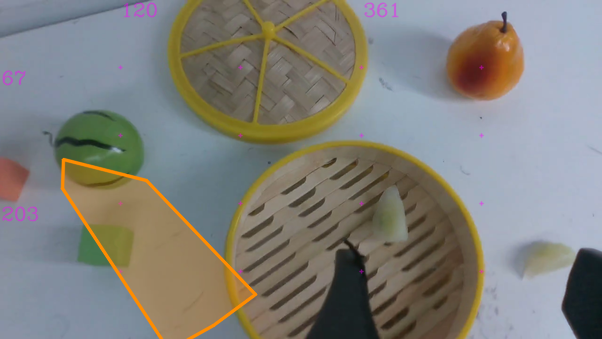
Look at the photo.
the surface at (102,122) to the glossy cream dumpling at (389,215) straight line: 11 in
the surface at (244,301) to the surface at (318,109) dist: 8 in
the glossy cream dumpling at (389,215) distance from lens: 16 in
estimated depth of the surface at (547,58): 21 in
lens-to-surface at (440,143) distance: 19 in
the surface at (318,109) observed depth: 18 in
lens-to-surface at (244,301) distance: 15 in
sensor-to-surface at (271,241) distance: 16 in
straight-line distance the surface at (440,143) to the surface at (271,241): 9 in
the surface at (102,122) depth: 15 in
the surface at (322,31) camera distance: 19 in
